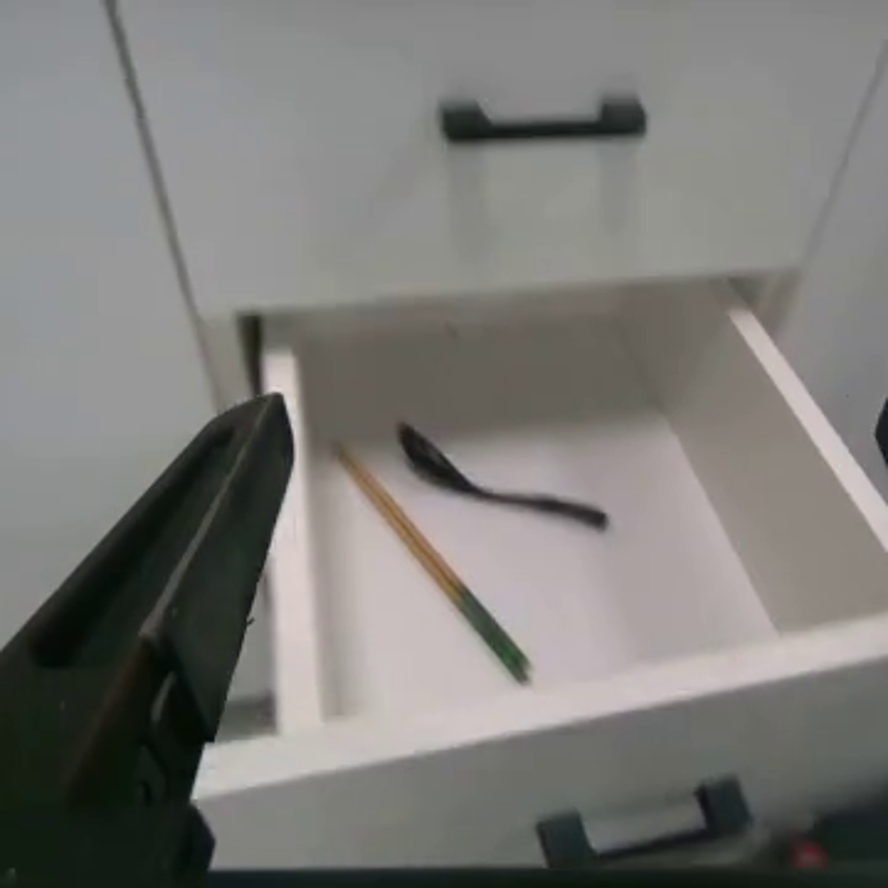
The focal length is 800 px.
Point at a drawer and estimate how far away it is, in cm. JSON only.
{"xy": [339, 210], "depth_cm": 42.6}
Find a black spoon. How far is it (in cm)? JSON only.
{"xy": [430, 464], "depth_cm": 54.9}
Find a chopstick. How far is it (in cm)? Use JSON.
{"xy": [388, 506], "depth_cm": 52.3}
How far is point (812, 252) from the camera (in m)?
0.548
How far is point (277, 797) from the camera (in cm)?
31.2
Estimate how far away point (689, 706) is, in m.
0.346
